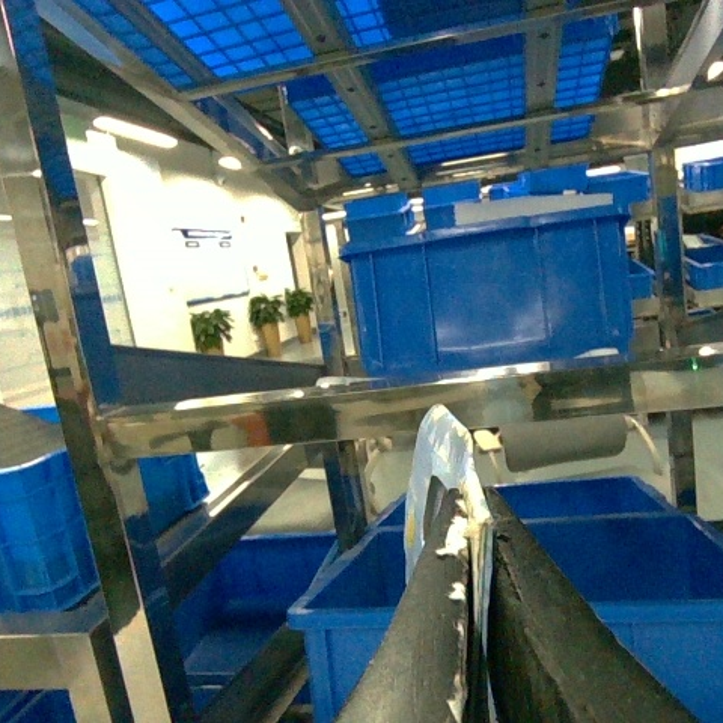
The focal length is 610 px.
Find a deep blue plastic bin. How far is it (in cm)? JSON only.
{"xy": [518, 289], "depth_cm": 73.2}
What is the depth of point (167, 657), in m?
0.57
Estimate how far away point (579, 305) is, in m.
0.72
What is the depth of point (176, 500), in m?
0.85
